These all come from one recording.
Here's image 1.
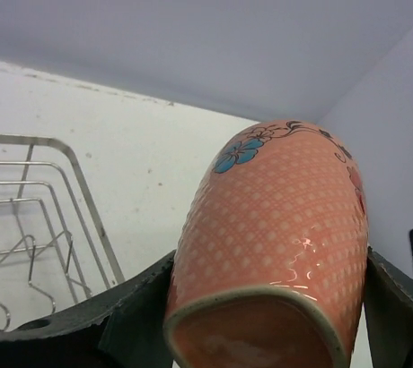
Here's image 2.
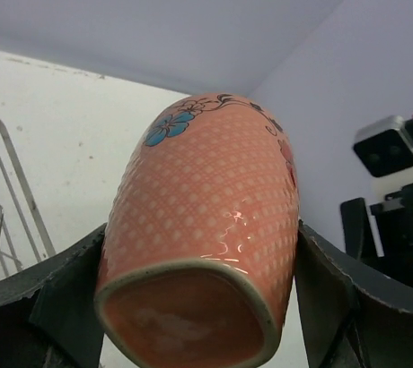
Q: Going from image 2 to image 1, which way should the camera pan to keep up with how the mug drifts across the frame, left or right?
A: right
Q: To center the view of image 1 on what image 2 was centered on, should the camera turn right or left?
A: right
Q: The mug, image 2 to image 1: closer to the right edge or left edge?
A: right edge
